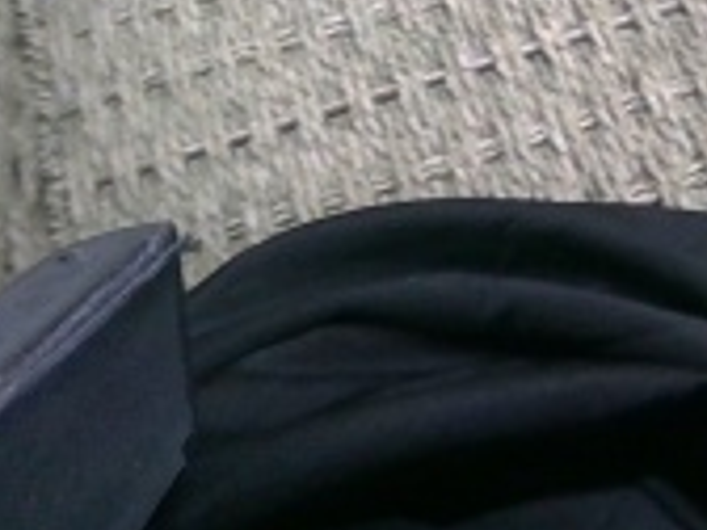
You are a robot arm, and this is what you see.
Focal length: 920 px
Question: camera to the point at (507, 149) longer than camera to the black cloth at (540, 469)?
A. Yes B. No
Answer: A

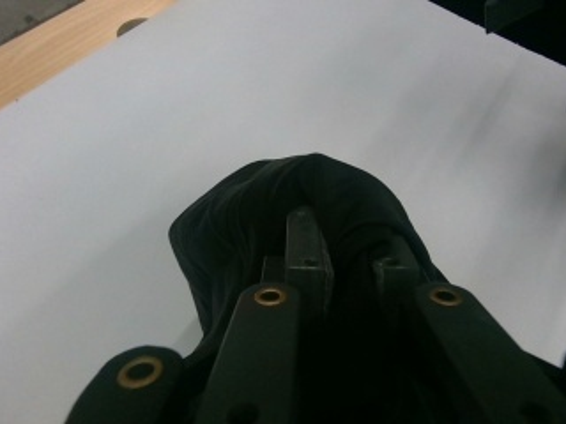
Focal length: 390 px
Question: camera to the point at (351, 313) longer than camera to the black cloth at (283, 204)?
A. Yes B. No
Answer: B

